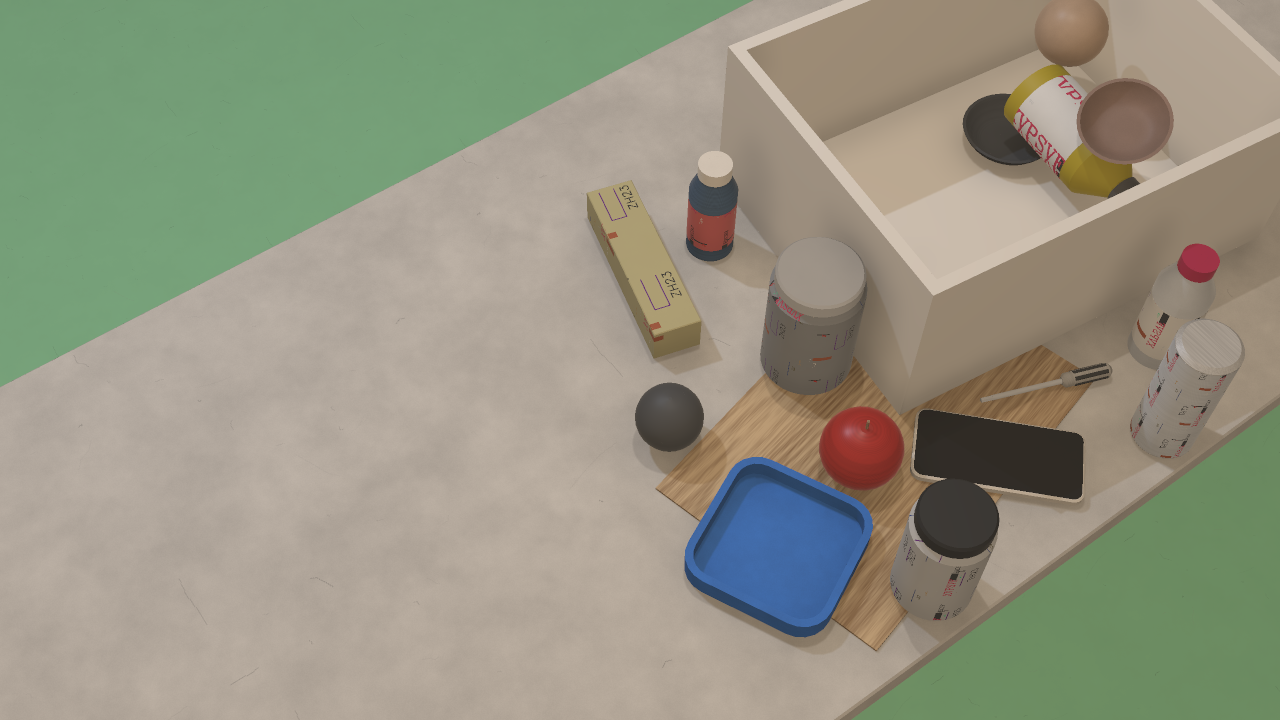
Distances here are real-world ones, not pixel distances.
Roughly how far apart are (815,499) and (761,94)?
339mm

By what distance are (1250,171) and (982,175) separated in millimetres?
247

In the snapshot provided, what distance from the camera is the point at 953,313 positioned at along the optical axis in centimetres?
118.3

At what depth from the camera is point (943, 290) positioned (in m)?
1.14

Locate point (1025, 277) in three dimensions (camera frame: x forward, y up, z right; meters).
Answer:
(1.201, 0.065, 0.305)

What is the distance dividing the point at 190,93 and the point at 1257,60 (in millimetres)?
1680

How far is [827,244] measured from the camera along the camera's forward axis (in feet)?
4.01

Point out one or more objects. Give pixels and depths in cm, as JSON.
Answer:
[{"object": "tray", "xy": [778, 546], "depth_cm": 120.9}, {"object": "jar", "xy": [944, 549], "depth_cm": 108.2}]

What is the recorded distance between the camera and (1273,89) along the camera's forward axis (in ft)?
4.22

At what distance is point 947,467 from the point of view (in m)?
1.25

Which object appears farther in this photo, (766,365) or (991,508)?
(766,365)

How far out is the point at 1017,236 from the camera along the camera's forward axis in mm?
1388

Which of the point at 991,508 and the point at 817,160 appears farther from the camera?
the point at 817,160

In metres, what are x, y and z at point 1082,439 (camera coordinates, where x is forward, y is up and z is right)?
(1.261, -0.066, 0.368)

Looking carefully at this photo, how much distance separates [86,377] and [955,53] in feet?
2.79

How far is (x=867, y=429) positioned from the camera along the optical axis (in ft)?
3.94

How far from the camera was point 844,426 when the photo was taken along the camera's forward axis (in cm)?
120.6

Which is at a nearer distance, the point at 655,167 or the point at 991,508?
the point at 991,508
